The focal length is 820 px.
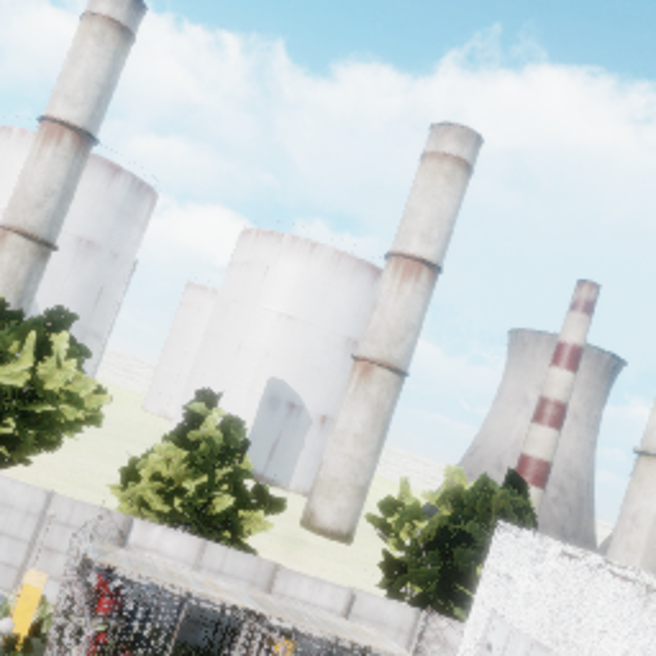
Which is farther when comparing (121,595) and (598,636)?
(121,595)

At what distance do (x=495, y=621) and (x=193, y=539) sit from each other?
10856 millimetres

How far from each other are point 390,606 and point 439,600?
4486 mm

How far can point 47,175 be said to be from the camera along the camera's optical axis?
237 ft

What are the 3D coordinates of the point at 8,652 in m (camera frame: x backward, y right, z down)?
(-22.69, -9.12, 9.18)

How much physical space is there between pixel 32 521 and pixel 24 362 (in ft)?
19.3

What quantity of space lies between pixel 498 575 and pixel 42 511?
51.6 ft

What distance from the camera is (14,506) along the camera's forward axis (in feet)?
92.1

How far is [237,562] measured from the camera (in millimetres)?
30129

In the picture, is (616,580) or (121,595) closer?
(616,580)

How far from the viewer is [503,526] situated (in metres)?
28.5

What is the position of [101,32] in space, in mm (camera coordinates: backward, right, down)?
(-74165, -21406, -27506)

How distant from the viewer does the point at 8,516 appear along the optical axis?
1103 inches

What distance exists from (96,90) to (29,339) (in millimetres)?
49747

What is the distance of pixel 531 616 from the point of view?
2522cm

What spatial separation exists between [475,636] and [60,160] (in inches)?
2345

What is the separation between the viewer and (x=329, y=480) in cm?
7772

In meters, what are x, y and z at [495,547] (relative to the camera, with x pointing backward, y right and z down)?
(-28.53, 5.51, 7.42)

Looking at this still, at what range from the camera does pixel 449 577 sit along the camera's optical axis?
3318 centimetres

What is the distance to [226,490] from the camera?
32.3 meters
